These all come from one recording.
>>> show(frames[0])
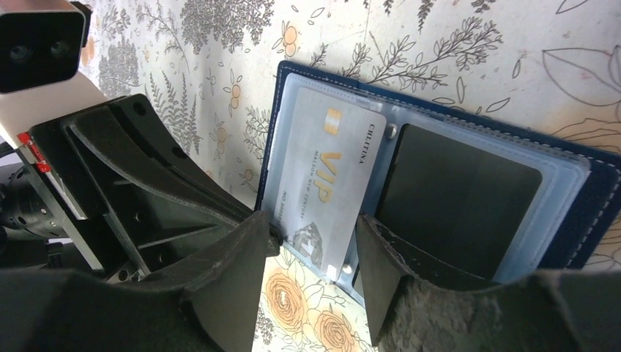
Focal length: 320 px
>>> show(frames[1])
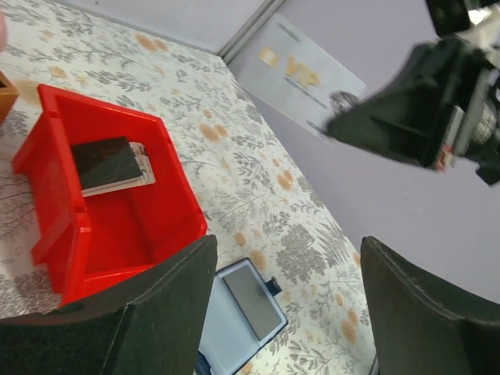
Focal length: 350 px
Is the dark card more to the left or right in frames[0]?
Right.
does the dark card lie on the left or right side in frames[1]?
Left.
